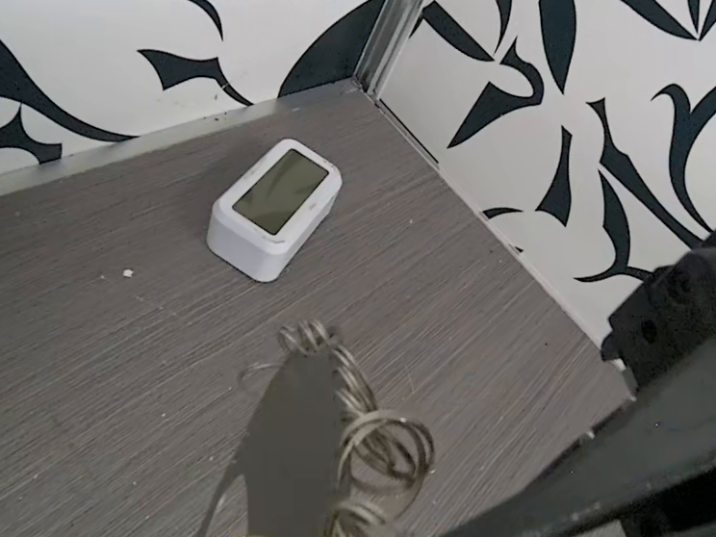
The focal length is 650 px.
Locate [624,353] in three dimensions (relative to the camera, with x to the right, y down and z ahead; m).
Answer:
(0.076, 0.022, 0.180)

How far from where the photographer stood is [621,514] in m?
0.12

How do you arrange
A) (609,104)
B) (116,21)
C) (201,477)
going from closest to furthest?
(201,477) < (116,21) < (609,104)

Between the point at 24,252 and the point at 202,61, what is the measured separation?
0.25 metres

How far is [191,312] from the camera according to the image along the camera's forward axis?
1.835 feet

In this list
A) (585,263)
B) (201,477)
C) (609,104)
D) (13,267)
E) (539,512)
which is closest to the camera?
(539,512)

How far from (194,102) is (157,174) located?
10.7 centimetres

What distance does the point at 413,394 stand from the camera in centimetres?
59.6

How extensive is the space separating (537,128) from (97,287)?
0.51m

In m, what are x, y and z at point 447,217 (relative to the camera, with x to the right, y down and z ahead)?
(0.110, -0.058, 0.761)

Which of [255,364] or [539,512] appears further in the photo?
[255,364]

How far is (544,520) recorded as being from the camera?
0.12m

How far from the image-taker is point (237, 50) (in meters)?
0.69

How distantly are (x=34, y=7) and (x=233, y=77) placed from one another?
0.786 ft

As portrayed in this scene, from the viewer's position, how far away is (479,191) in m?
0.85

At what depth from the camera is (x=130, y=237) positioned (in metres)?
0.58

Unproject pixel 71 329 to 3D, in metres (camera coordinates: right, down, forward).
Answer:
(-0.215, 0.042, 0.513)

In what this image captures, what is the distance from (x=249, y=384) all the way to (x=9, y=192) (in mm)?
253

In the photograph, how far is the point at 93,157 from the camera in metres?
0.64

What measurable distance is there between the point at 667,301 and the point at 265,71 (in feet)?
2.16

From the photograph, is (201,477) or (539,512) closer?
(539,512)

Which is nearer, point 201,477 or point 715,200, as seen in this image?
point 201,477

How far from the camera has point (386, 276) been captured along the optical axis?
66.7cm
